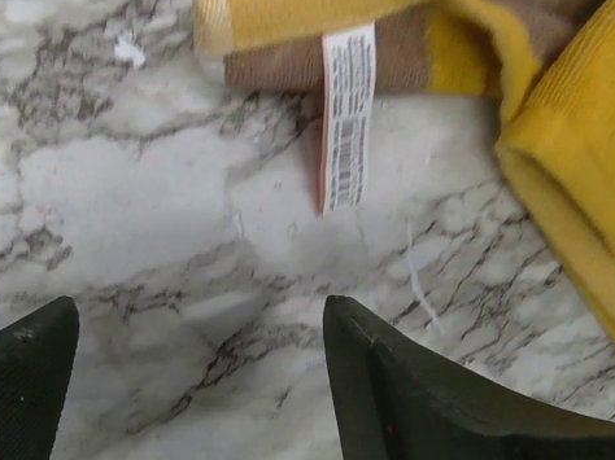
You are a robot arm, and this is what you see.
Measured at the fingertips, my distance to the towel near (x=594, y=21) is 137 millimeters.
